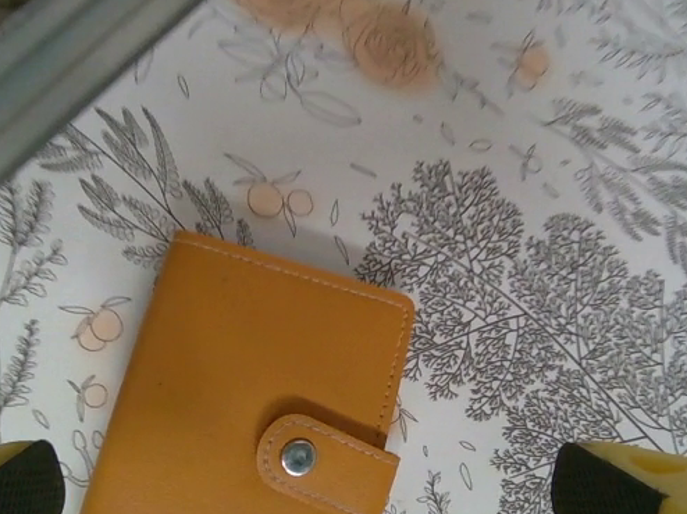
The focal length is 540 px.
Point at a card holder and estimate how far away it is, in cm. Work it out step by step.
Pixel: (252, 432)
Edge pixels: (115, 409), (387, 498)
Span in the image = sqrt((387 - 115)**2 + (498 - 409)**2) = 286 px
Physical span ~ 7.9 cm
Distance from the camera = focal length * physical span / span in the image = 540 * 7.9 / 286 = 14.9 cm
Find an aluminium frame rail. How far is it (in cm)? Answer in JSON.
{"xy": [29, 71], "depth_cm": 16.1}
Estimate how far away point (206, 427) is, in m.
0.147
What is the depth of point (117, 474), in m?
0.143
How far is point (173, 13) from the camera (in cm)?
16.9
